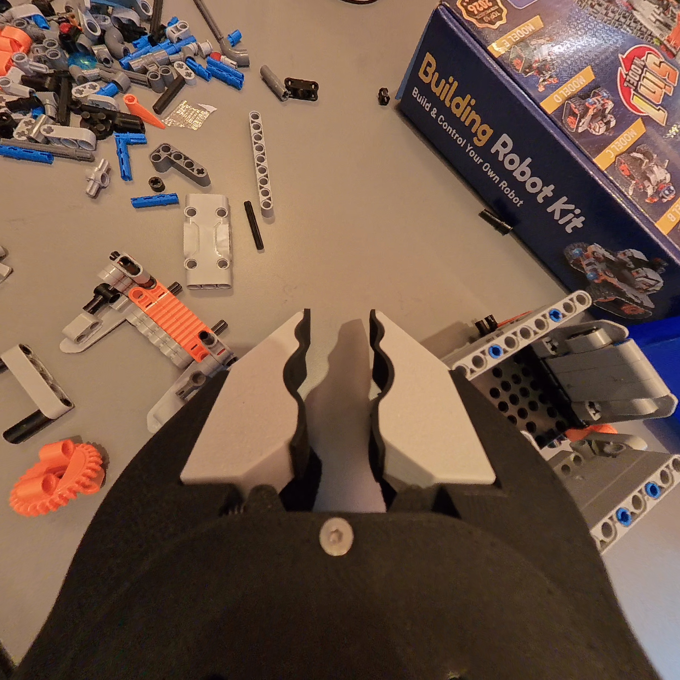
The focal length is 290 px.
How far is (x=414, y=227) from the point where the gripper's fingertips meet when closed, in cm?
9.1

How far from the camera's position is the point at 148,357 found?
0.149 metres

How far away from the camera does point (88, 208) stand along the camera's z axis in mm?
160

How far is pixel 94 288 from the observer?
15.1 cm

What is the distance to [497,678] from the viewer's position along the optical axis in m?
0.036

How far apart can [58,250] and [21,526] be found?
0.434 ft

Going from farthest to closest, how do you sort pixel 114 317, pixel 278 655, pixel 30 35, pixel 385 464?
1. pixel 30 35
2. pixel 114 317
3. pixel 385 464
4. pixel 278 655

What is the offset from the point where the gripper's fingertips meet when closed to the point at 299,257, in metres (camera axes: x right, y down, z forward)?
(-0.026, -0.036, 0.024)

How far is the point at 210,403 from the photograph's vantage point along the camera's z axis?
0.263 feet

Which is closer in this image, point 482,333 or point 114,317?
point 114,317

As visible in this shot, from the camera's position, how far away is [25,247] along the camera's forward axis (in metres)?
0.150

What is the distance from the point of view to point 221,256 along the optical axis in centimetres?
16.0

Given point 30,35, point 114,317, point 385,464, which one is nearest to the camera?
point 385,464

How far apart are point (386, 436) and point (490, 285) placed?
0.166m

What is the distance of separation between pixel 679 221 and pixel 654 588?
211 millimetres

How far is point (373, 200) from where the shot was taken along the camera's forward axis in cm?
19.4

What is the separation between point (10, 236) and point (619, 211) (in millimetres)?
324

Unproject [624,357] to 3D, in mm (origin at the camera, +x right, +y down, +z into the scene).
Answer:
(114, 7, 115)

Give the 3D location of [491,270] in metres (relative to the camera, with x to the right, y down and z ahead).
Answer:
(0.105, -0.048, 0.199)

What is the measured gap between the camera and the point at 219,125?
0.610 ft

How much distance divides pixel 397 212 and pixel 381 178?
1.10 inches

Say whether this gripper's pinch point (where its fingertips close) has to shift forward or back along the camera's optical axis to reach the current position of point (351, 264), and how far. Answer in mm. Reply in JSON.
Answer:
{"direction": "forward", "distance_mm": 29}

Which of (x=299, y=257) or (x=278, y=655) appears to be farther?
(x=299, y=257)

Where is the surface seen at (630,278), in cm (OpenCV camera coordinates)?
(17.3, -3.6, 17.0)

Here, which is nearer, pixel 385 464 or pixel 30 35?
pixel 385 464

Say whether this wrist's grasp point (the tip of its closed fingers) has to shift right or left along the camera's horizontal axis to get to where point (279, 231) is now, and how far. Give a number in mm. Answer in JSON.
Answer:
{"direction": "left", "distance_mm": 38}

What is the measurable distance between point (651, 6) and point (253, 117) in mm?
280
